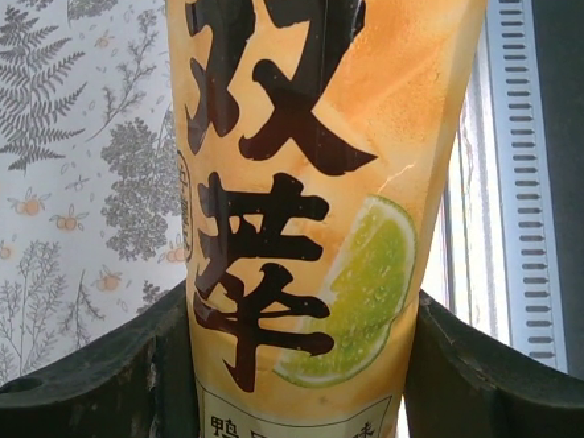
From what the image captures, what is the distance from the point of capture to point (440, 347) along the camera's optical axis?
9.4 cm

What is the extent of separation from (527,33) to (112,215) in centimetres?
38.2

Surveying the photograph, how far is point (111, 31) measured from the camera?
1.509ft

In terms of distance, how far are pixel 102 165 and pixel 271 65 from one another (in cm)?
39.0

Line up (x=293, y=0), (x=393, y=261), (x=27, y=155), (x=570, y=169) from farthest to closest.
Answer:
(x=27, y=155), (x=570, y=169), (x=393, y=261), (x=293, y=0)

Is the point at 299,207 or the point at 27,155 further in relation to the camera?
the point at 27,155

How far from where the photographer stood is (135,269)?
1.358 ft

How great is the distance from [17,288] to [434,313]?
0.396 meters

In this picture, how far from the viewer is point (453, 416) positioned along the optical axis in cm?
8.5

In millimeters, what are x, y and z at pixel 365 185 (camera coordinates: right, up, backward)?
(12, 5, -84)

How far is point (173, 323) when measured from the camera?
0.109 m

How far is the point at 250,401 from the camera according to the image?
0.345ft

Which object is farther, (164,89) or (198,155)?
(164,89)

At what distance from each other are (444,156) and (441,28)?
23 mm

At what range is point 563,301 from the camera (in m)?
0.392

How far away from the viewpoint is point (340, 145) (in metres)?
0.081

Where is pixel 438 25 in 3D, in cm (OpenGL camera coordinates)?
(2.2, 2.9, -7.7)

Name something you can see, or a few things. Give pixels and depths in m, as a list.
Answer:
- yellow label (300, 198): 0.085 m
